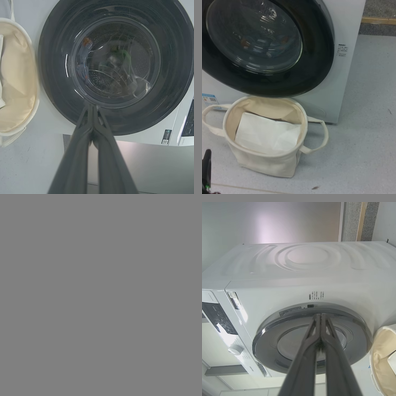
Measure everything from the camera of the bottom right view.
Figure out the depth difference between the spot at (258, 218) and the closer door near (265, 342)
Roughly is fine. 60 cm
how far between the spot at (324, 248) and the door near (265, 342)
Roughly is fine. 49 cm
Is the spot at (227, 226) at a shallower depth than the spot at (324, 248)? No
Taking depth into account, what's the distance between the spot at (287, 365) and the spot at (227, 226)? Roughly is fine. 119 cm
From the camera's point of view, is the spot at (395, 317) or the spot at (287, 365) farther away? The spot at (287, 365)
